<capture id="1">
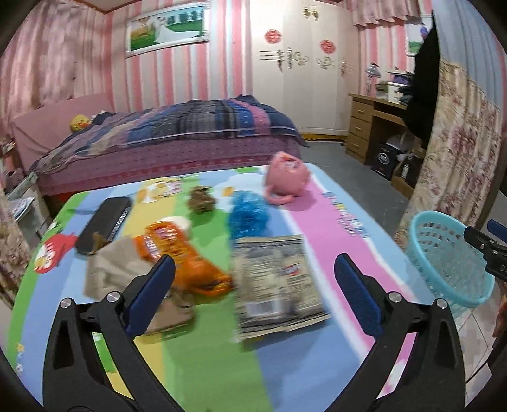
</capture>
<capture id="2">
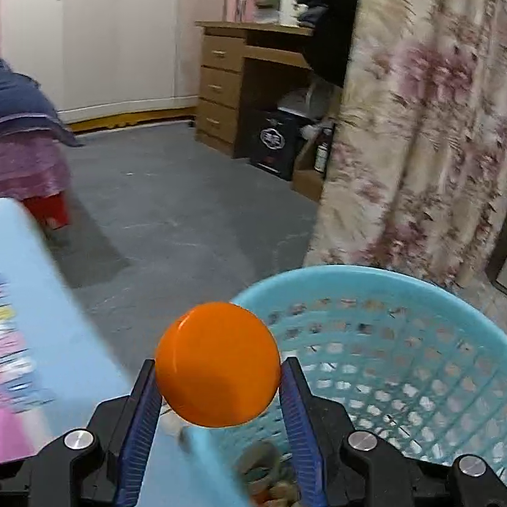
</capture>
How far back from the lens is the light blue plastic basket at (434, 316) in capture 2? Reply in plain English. The depth of the light blue plastic basket at (434, 316) in capture 2 is 27.9 centimetres.
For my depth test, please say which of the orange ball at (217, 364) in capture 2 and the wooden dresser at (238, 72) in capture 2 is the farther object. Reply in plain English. Measured from the camera, the farther of the orange ball at (217, 364) in capture 2 and the wooden dresser at (238, 72) in capture 2 is the wooden dresser.
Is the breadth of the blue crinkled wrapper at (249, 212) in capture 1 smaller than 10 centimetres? yes
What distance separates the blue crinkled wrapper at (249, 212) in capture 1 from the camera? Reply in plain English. In camera coordinates, the blue crinkled wrapper at (249, 212) in capture 1 has a depth of 27.5 centimetres.
